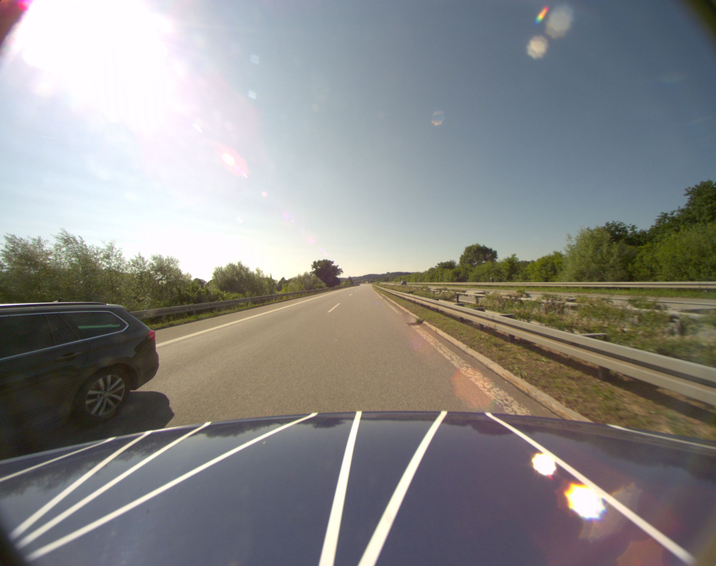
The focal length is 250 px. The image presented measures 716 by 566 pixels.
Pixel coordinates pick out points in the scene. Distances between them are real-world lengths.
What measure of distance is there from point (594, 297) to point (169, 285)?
2932 centimetres

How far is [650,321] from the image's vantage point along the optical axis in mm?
3699

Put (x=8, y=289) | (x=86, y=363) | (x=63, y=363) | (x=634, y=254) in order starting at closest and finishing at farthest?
(x=63, y=363)
(x=86, y=363)
(x=8, y=289)
(x=634, y=254)

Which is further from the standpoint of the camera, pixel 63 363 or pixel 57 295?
pixel 57 295

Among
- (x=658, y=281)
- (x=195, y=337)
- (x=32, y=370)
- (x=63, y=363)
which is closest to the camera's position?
(x=32, y=370)

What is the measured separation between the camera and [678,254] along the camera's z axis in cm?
1469

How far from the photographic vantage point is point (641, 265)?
1704 cm

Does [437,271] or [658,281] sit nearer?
[658,281]

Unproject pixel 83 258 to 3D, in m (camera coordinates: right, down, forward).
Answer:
(-14.20, -1.41, 12.95)

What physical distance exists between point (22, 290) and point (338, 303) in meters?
17.0

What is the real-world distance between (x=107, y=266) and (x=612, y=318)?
21640 millimetres

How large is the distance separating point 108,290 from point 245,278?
1594 centimetres

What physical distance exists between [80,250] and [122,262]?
8.56 feet

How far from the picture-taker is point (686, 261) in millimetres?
14423

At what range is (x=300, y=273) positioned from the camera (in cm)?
6062

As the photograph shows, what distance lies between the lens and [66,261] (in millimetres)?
12530

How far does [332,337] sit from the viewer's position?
7.81m

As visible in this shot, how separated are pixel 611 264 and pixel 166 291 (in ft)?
107

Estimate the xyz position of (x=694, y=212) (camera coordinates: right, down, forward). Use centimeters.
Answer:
(3214, -702, 2415)

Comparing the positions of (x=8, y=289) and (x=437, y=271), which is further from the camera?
(x=437, y=271)

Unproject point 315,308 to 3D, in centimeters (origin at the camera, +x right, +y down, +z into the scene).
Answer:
(-302, 155, 1710)

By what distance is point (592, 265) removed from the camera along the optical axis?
19558mm

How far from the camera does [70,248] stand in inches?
501
